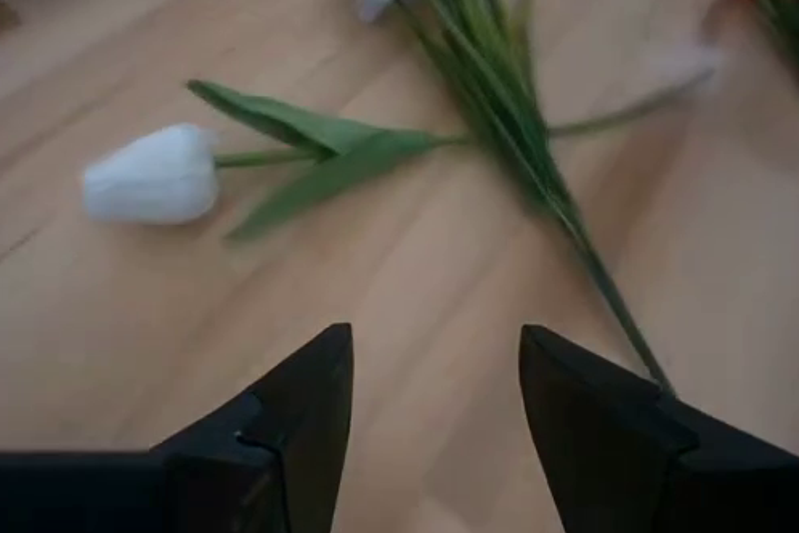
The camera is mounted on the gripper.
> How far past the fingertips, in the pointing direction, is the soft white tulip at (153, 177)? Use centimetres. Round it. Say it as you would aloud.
Seven centimetres.
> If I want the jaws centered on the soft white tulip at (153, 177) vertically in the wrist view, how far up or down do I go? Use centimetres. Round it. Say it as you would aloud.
Up two centimetres.
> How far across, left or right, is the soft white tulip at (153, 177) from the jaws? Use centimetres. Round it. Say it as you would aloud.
Left nine centimetres.
